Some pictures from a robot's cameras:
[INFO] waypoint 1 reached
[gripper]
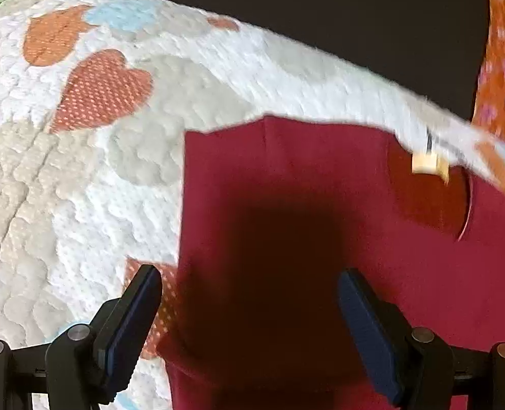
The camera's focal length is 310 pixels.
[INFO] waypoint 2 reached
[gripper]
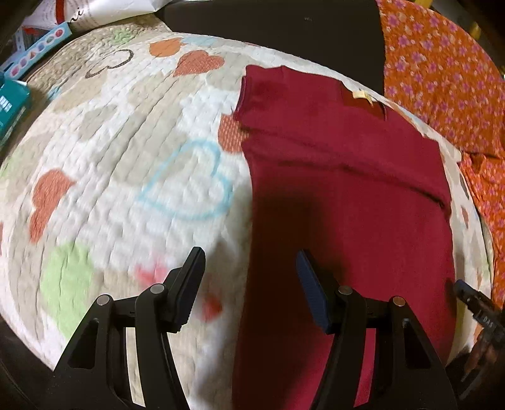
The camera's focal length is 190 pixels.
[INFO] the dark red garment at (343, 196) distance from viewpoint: 18.7 centimeters
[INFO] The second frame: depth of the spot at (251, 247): 15.8 centimeters
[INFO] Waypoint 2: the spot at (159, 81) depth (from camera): 23.3 centimeters
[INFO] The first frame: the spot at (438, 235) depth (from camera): 23.1 centimeters
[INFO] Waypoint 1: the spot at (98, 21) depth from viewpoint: 27.1 centimeters
